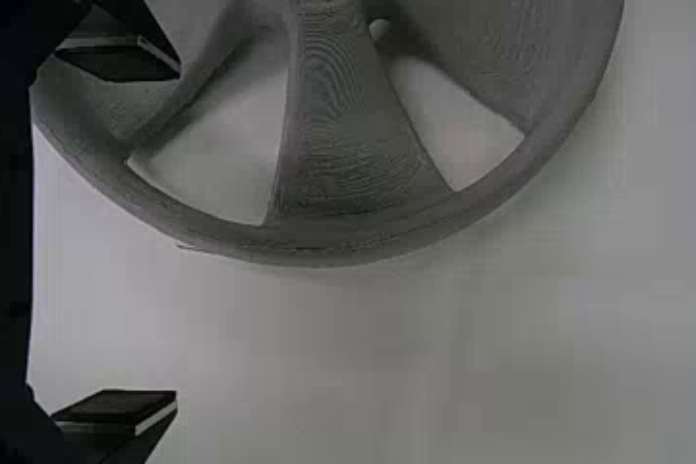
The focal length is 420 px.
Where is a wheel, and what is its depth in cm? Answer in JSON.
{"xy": [364, 203], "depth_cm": 20.8}
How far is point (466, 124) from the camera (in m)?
0.23
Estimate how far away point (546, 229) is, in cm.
23.2
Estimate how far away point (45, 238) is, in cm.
21.9
